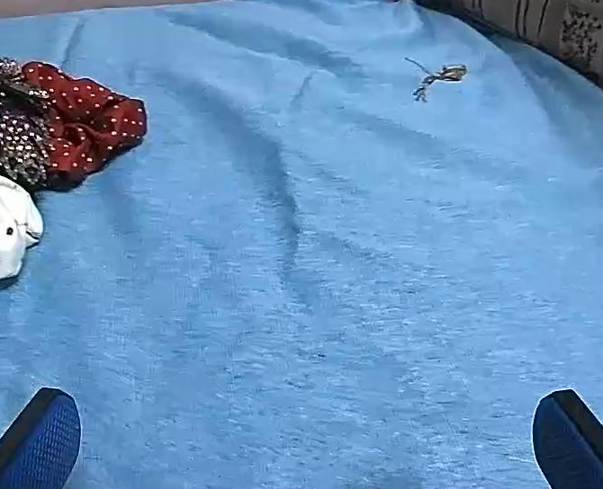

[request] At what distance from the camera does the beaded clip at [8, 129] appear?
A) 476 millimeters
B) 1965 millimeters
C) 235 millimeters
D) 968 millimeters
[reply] C) 235 millimeters
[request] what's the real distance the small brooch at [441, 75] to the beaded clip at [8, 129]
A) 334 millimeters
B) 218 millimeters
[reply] A) 334 millimeters
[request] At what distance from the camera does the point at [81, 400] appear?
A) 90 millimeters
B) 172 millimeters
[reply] B) 172 millimeters
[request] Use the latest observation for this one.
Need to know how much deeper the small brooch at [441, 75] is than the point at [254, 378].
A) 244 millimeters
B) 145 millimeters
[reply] A) 244 millimeters
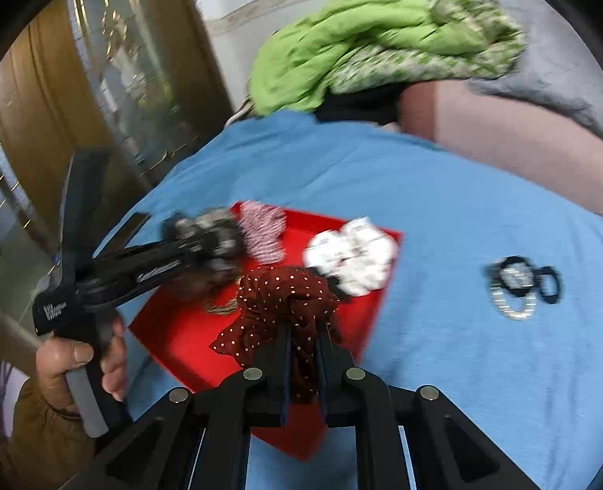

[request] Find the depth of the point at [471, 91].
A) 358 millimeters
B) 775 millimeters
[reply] A) 358 millimeters
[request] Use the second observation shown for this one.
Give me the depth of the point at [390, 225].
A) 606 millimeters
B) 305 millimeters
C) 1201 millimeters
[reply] B) 305 millimeters
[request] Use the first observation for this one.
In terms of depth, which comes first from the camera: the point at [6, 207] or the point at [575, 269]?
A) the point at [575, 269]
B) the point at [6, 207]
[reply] B) the point at [6, 207]
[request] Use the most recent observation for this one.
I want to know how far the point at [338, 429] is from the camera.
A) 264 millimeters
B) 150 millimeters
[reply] B) 150 millimeters
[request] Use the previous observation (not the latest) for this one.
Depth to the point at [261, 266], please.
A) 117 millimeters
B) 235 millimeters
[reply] B) 235 millimeters
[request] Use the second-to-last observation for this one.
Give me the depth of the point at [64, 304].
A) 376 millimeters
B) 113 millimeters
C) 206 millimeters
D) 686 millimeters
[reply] C) 206 millimeters
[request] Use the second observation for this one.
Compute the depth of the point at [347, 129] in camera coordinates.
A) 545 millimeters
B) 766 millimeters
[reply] A) 545 millimeters
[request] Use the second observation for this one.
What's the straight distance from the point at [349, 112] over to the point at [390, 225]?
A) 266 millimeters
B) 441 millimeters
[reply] B) 441 millimeters
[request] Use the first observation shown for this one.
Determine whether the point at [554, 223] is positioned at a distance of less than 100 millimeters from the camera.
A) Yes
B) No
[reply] B) No
